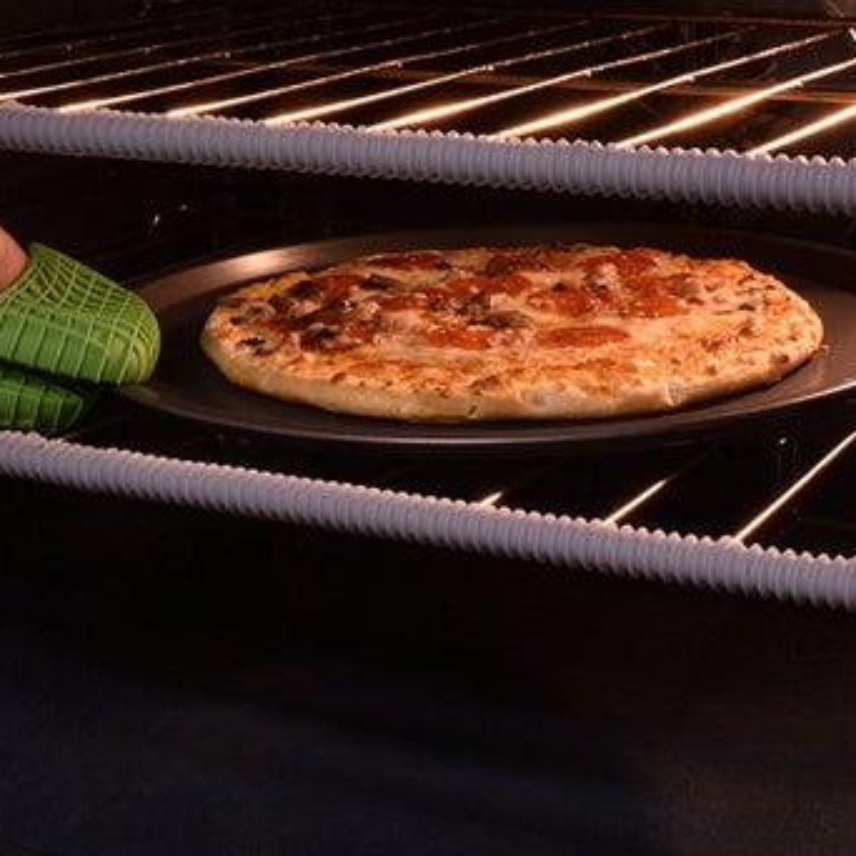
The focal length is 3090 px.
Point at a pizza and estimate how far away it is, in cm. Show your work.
Position in the image: (511, 334)
Edge pixels: (201, 339), (822, 329)
Size in pixels = sqrt((822 - 201)^2 + (339 - 329)^2) = 621 px
True size ≈ 25.5 cm
Depth = focal length * true size / size in pixels = 3090 * 25.5 / 621 = 126.9 cm
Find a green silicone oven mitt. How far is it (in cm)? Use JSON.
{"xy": [36, 349], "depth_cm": 118.1}
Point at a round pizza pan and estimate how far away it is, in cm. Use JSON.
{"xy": [827, 276], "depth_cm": 136.5}
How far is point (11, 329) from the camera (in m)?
1.179
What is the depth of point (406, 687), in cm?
133.5
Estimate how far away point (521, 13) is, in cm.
152.6
